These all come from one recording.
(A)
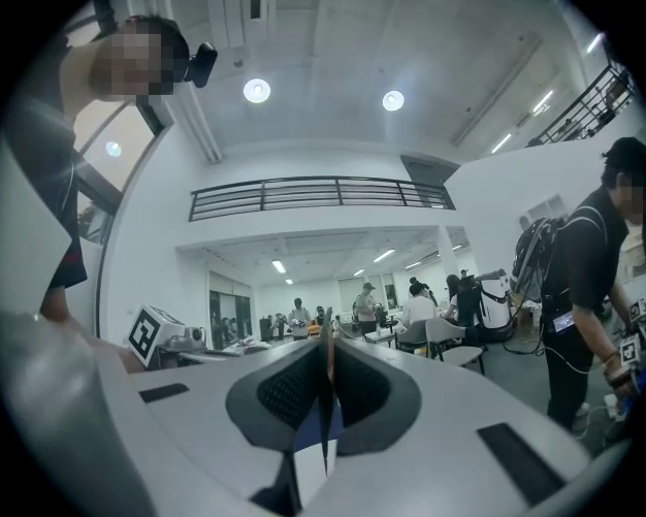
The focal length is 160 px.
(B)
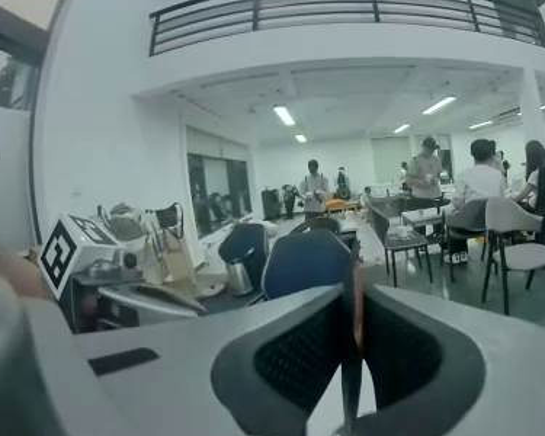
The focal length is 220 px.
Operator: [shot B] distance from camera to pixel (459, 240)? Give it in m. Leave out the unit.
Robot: 1.8
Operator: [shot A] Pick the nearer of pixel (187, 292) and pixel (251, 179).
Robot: pixel (187, 292)
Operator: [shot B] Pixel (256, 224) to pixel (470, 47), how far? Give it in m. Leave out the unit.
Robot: 3.5
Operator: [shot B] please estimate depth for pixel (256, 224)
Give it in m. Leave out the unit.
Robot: 1.8
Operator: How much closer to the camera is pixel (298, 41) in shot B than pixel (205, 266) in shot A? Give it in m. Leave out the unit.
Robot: 1.4
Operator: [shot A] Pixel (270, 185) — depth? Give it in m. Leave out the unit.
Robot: 3.3
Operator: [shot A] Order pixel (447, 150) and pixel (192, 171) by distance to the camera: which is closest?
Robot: pixel (192, 171)
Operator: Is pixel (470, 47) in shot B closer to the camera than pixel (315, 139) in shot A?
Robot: yes
